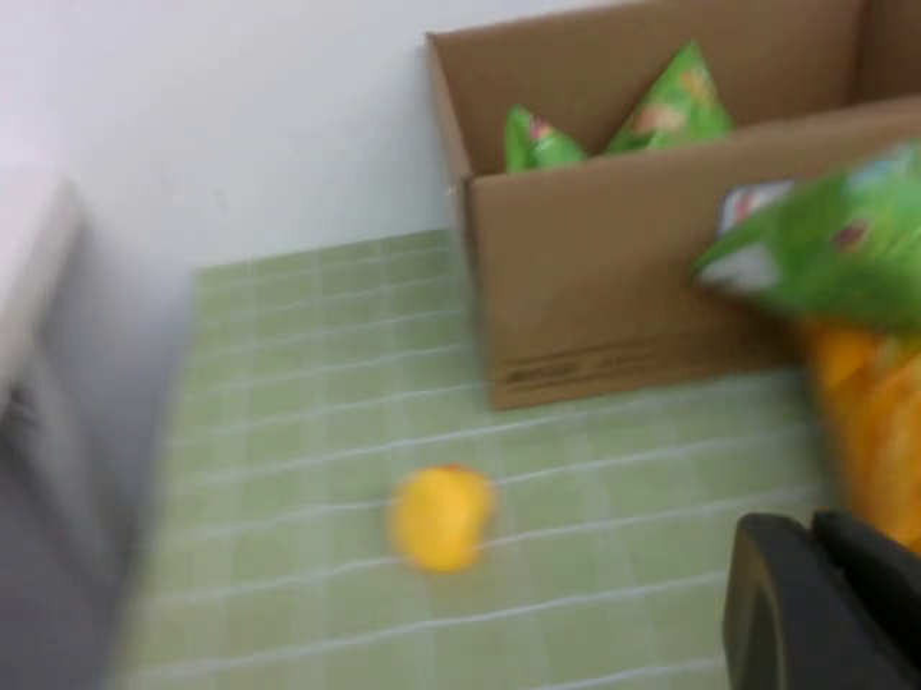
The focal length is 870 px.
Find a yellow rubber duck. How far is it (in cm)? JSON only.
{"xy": [446, 502], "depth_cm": 40.7}
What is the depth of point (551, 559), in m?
0.422
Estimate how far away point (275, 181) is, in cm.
63.8
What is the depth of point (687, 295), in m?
0.465
